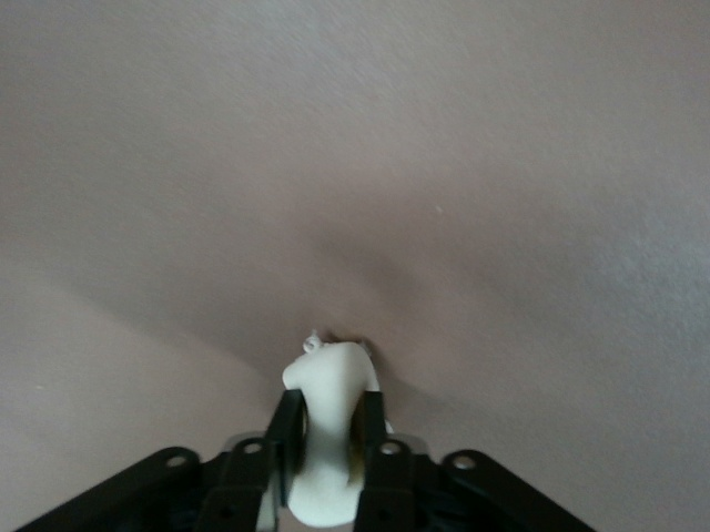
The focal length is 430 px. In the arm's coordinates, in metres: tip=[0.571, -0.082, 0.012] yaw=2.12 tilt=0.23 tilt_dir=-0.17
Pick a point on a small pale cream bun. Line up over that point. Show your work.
Small pale cream bun: at (330, 428)
Where the gripper would land: (331, 433)
Error right in the image ≈ 0.004 m
Error up in the image ≈ 0.015 m
Image right, in the arm's axes = (cos(yaw), sin(yaw)) = (cos(2.12), sin(2.12)) = (-0.522, 0.853)
Image up, in the arm's axes = (-sin(yaw), cos(yaw)) = (-0.853, -0.522)
Move = error right * image right + error up * image up = 0.004 * (-0.522, 0.853) + 0.015 * (-0.853, -0.522) = (-0.015, -0.004) m
New position = tip + move = (0.571, -0.082) + (-0.015, -0.004) = (0.556, -0.086) m
Distance to move = sqrt((-0.015)^2 + (-0.004)^2) = 0.016 m
Lined up already (within 0.02 m)? 0.016 < 0.02, so yes
